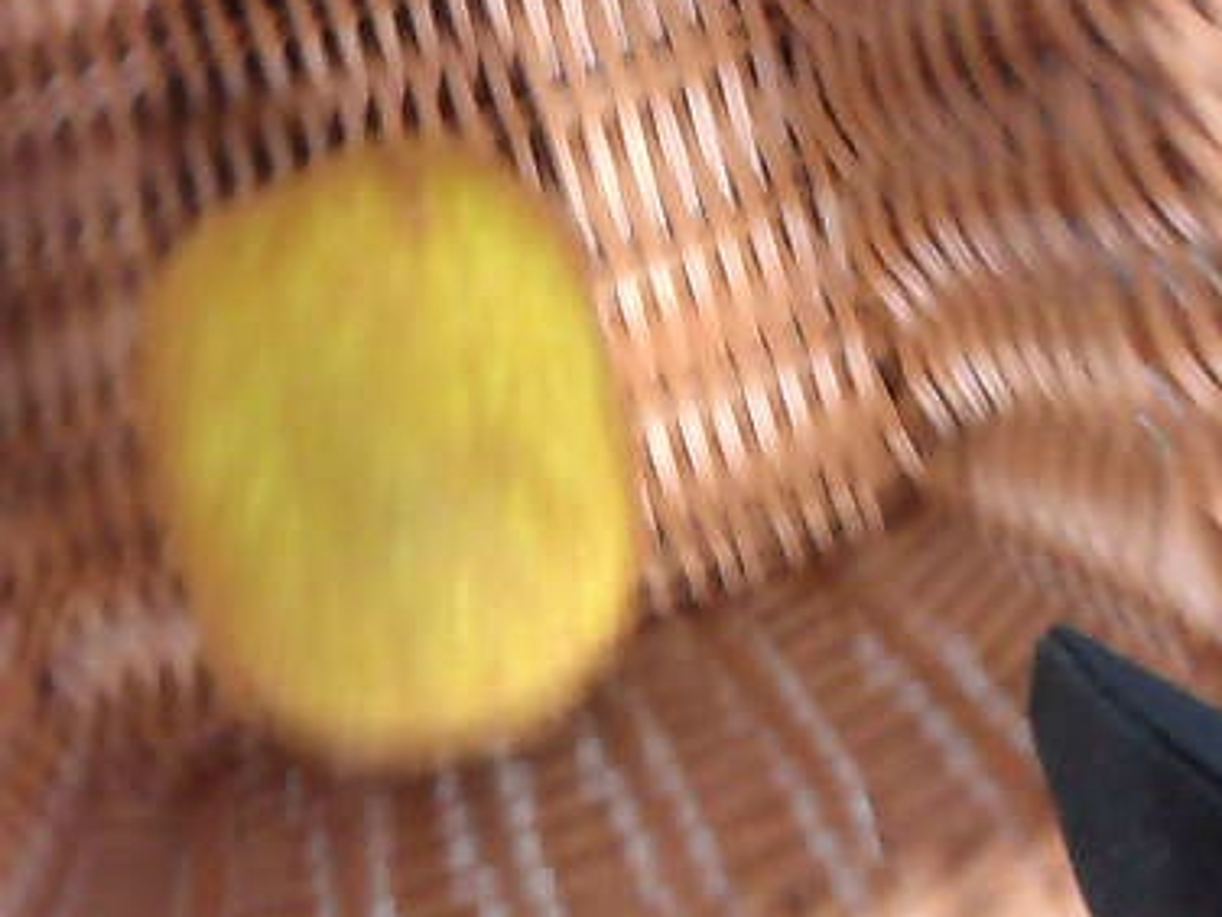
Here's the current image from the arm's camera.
The golden fruit at (388, 450) sits 16.8 centimetres from the camera.
The golden fruit at (388, 450) is approximately 5.7 centimetres in width.
